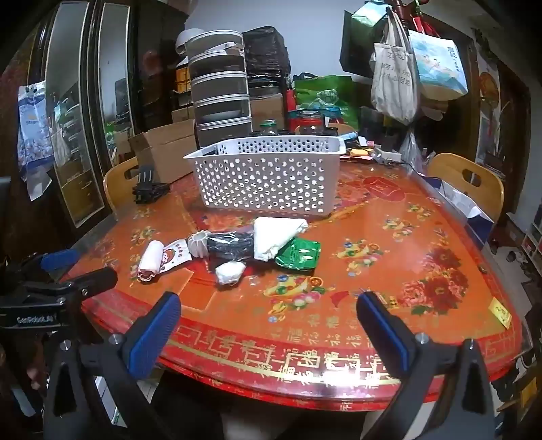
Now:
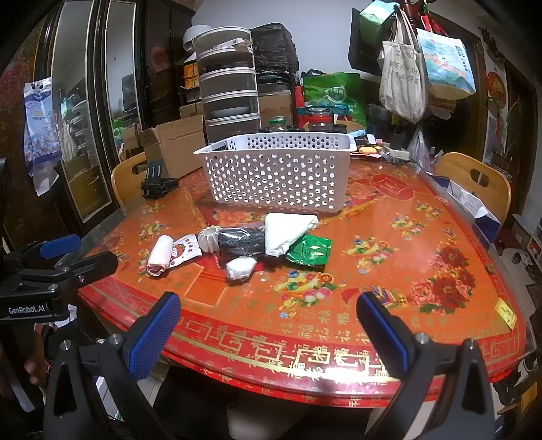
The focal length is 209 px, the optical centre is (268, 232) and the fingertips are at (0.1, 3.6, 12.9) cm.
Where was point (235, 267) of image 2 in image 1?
[224, 272]
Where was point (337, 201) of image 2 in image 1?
[327, 204]
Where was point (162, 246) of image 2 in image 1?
[153, 251]
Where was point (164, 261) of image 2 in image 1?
[154, 266]
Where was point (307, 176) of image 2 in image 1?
[296, 180]
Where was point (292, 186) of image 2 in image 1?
[282, 190]
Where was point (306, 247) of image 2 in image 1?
[295, 251]
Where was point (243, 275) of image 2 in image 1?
[232, 279]
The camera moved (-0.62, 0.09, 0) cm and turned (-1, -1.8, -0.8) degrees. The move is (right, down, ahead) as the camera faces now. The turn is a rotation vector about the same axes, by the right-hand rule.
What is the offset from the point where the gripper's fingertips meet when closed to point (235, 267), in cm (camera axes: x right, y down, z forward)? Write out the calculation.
Match in image 1: (224, 272)
Lens distortion: small
With the camera's turn undone = (224, 272) rotated by (1, 1.8, 0.8) degrees = (230, 267)
Shift in x = 230 − 235 = -5 px, too small to triangulate
Depth ≈ 24.6 cm
Right of the camera = (x − centre x) × depth ÷ focal length = (235 − 268) × 24.6 ÷ 209 = -3.9 cm
Down from the camera = (y − centre y) × depth ÷ focal length = (267 − 232) × 24.6 ÷ 209 = 4.1 cm
From the fingertips = (right, down, depth) − fingertips = (-3.9, 4.1, 24.6) − (0.1, 3.6, 12.9) = (-4.0, 0.5, 11.7) cm
Between the fingers? no
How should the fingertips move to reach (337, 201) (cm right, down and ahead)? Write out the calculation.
Match in image 1: (327, 204)
Lens distortion: small
With the camera's turn undone = (327, 204) rotated by (1, 1.8, 0.8) degrees = (335, 201)
Shift in x = 335 − 337 = -2 px, too small to triangulate
Depth ≈ 34.6 cm
Right of the camera ≈ 12.1 cm
Down from the camera ≈ -5.3 cm
From the fingertips = (right, down, depth) − fingertips = (12.1, -5.3, 34.6) − (0.1, 3.6, 12.9) = (12.0, -8.9, 21.7) cm
Between the fingers? no
